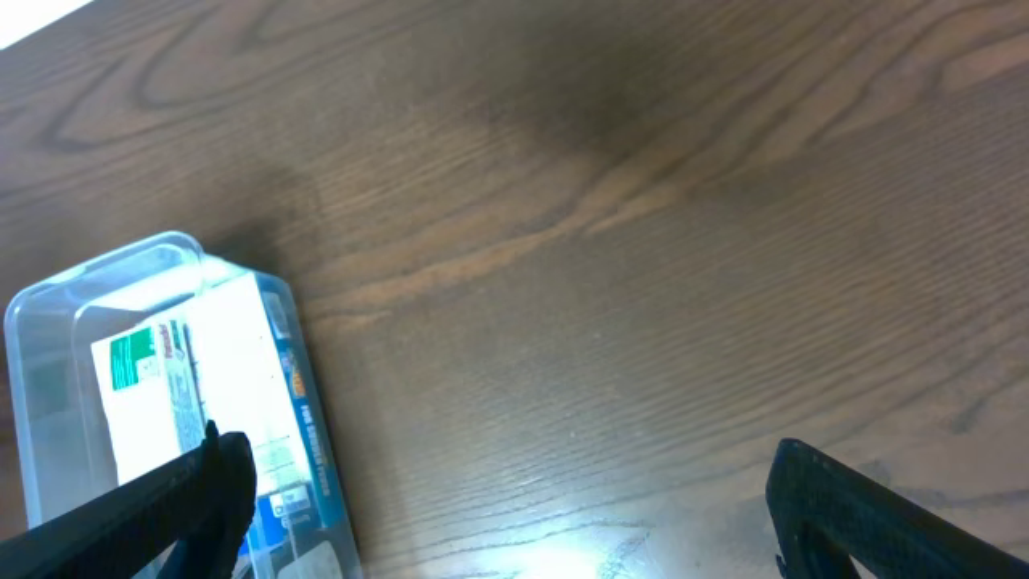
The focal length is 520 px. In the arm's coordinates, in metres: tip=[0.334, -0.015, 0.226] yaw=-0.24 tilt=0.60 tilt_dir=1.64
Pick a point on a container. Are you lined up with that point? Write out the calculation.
Container: pixel (87, 304)
Spot straight below the gripper: (588, 395)
Error right in the picture ≈ -0.304 m
Error up in the picture ≈ 0.054 m
Picture right, in the arm's axes = (cos(yaw), sin(yaw)) = (cos(-0.24), sin(-0.24)) = (0.971, -0.238)
Picture up, in the arm's axes = (-sin(yaw), cos(yaw)) = (0.238, 0.971)
Move = error right · picture right + error up · picture up = -0.304 · (0.971, -0.238) + 0.054 · (0.238, 0.971) = (-0.282, 0.125) m
New position = tip + move = (0.334, -0.015) + (-0.282, 0.125) = (0.052, 0.110) m
Length of the move = √((-0.282)² + 0.125²) = 0.308 m
Lined up (within 0.02 m)? 0.308 ≥ 0.02, so no
